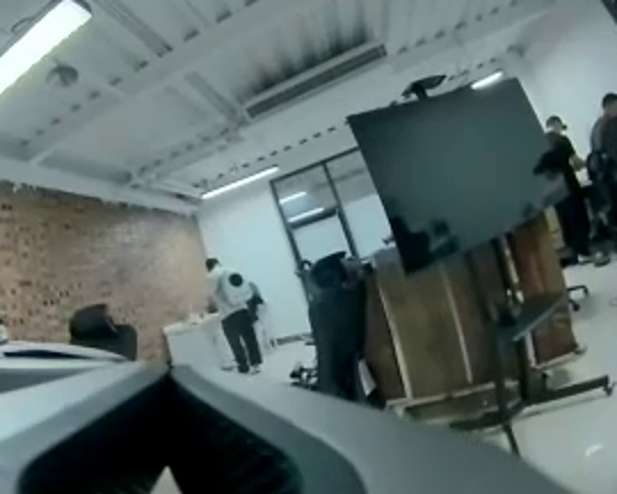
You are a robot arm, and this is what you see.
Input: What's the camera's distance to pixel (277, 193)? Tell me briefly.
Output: 4.68 metres from the camera.
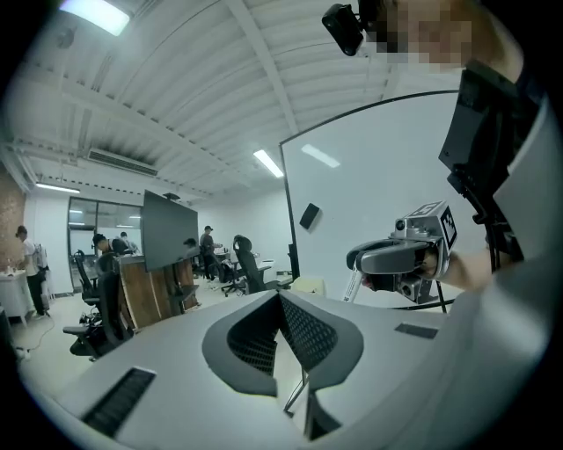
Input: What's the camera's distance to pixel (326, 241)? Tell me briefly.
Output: 0.56 metres from the camera.
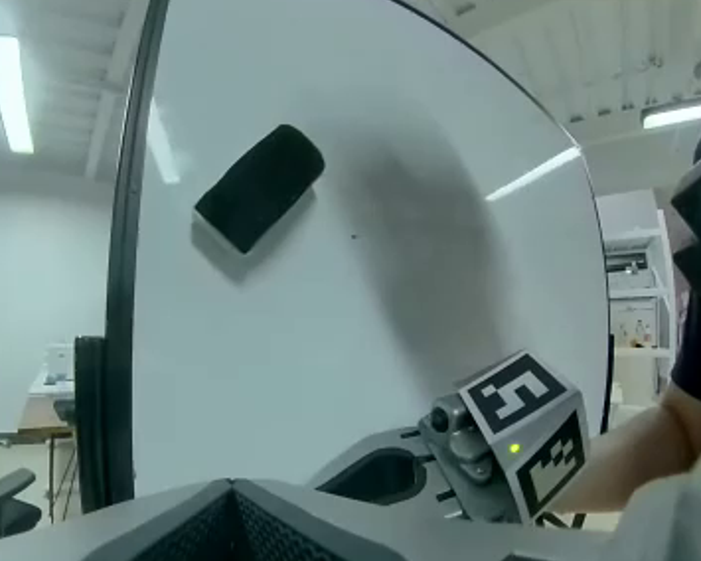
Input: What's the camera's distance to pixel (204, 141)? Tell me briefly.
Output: 0.22 metres from the camera.
